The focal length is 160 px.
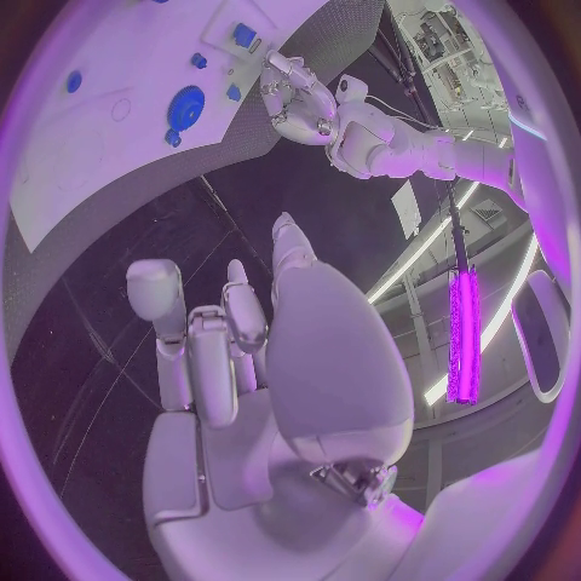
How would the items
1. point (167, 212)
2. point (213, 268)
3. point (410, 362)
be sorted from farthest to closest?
point (410, 362)
point (213, 268)
point (167, 212)

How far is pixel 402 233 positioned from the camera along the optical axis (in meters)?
1.012

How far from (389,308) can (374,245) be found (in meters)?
1.860

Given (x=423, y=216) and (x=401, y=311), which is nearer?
(x=423, y=216)

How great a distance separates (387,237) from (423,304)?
2177 millimetres

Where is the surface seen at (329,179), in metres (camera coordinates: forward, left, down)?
(0.909, -0.275, -0.551)

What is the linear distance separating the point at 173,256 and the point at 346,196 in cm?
103.2

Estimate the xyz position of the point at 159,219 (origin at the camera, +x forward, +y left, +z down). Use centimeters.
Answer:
(60.9, 60.2, -26.7)

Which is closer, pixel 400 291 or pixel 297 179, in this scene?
pixel 297 179

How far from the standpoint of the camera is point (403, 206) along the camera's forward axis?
93.9 cm

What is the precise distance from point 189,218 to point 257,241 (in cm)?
44.9

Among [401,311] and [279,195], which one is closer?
[279,195]

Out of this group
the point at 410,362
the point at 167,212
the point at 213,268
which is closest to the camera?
the point at 167,212

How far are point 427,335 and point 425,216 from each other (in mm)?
1640

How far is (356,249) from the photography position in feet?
3.529

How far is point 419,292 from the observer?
7.933 ft

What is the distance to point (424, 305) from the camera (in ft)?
7.424

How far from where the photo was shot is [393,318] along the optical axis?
2.452 meters

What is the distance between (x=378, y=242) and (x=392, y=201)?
26.4cm

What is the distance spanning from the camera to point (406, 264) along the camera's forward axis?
6.591 ft

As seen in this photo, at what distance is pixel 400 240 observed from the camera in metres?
1.033

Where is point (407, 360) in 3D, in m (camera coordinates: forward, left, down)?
(2.276, -2.119, 0.984)

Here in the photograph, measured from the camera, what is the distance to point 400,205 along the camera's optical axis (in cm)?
93.8
